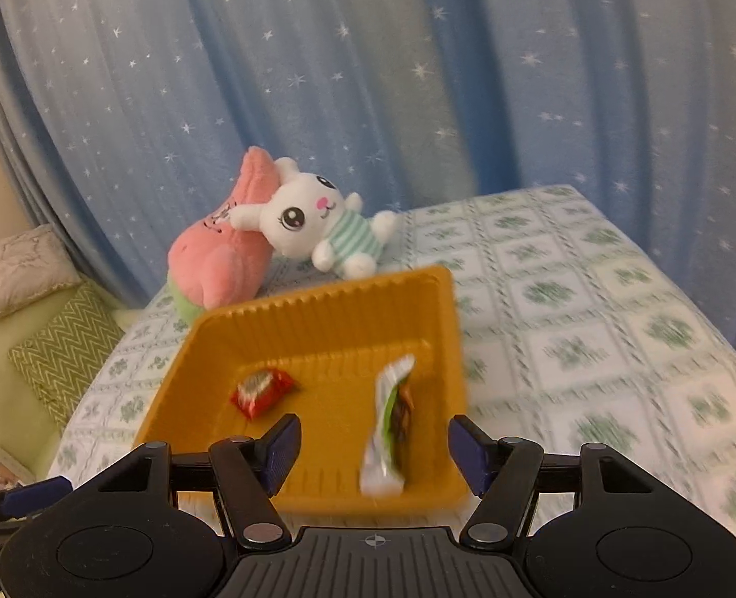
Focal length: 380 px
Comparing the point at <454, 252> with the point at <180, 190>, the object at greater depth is the point at <180, 190>.
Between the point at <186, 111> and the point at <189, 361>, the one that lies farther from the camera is the point at <186, 111>.
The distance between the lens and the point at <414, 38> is 47 centimetres.
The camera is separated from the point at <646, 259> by 36 centimetres.
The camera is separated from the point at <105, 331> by 107 centimetres.
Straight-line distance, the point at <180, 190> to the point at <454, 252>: 74 centimetres.
